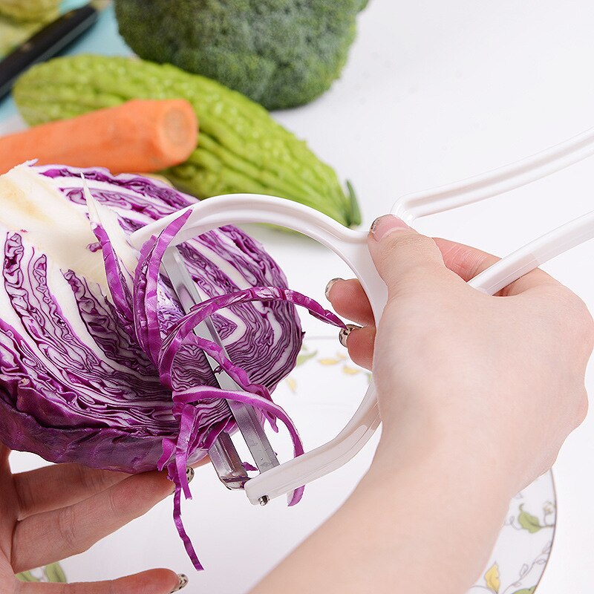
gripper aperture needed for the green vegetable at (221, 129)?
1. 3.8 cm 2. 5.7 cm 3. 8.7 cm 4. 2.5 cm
2. 5.7 cm
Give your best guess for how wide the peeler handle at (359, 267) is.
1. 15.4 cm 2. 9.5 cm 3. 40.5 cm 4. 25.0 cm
2. 9.5 cm
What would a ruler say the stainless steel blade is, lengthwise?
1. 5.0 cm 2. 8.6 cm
2. 8.6 cm
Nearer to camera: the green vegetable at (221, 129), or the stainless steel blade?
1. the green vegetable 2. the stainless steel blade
2. the stainless steel blade
